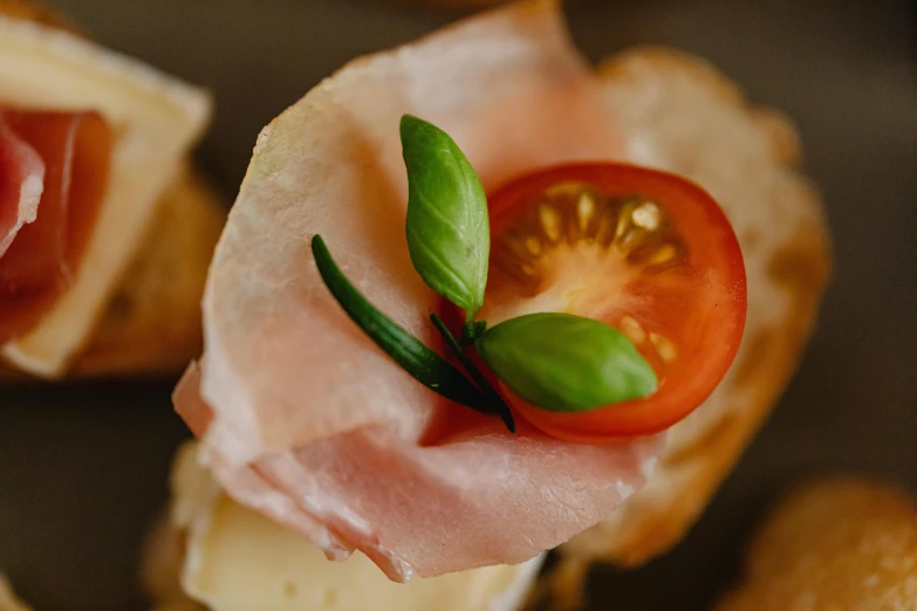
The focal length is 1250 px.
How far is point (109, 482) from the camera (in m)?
0.175
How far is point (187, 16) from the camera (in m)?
0.191
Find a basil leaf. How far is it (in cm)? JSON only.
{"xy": [445, 215], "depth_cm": 12.0}
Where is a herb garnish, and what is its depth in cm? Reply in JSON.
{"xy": [462, 279], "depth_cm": 12.1}
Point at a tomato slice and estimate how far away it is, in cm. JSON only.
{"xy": [622, 282], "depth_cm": 13.0}
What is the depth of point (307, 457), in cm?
12.2
